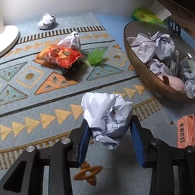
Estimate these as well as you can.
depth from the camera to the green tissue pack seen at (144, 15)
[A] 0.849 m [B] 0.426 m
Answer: [B] 0.426 m
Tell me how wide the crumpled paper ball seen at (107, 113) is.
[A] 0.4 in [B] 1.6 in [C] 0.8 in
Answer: [B] 1.6 in
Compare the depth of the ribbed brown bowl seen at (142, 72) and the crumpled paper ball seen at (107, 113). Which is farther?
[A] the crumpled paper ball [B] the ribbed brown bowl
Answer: [B] the ribbed brown bowl
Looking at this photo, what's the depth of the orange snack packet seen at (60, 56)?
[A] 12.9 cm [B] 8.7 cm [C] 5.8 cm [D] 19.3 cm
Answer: [D] 19.3 cm
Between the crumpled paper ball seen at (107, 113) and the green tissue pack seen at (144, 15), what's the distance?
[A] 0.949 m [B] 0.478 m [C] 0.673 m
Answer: [B] 0.478 m
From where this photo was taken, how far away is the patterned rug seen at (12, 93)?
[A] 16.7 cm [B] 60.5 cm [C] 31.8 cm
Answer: [A] 16.7 cm
